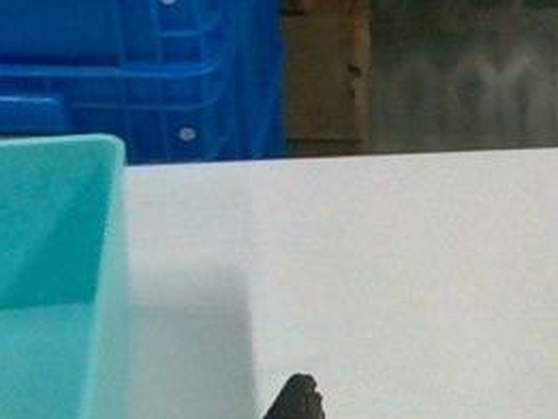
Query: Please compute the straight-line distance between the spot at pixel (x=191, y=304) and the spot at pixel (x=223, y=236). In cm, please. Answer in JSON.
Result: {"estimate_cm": 6.5}
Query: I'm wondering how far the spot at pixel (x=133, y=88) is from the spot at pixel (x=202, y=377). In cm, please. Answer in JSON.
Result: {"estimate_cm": 26.1}
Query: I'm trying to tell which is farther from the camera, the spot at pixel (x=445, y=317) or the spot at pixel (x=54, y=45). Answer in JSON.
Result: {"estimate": "spot at pixel (x=54, y=45)"}
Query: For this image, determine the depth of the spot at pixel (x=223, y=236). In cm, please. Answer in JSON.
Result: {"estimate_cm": 52.9}
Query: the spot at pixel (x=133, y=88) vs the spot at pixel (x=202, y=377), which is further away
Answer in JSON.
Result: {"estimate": "spot at pixel (x=133, y=88)"}
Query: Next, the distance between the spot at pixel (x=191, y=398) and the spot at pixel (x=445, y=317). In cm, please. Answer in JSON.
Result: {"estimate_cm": 14.4}
